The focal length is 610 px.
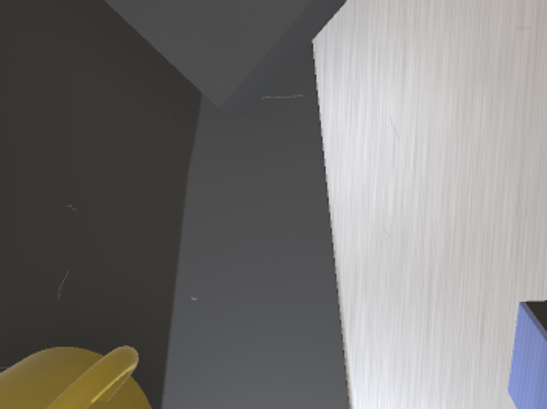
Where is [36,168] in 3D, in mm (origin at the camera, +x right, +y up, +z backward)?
(-110, 17, -287)

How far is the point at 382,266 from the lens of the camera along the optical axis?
0.266 m

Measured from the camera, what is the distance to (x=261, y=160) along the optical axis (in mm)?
268

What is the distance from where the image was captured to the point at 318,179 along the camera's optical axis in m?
0.265

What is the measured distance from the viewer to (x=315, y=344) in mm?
272

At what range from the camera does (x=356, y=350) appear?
0.272 metres

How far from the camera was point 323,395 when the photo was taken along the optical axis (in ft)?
0.898

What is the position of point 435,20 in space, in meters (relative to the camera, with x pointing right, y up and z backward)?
(0.067, 0.076, -0.253)

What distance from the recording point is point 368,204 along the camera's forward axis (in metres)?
0.265

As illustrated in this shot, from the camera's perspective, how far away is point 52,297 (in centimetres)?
29.2

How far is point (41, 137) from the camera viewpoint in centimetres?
28.5

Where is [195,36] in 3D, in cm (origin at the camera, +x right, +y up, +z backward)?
(-2.8, 6.0, -22.1)
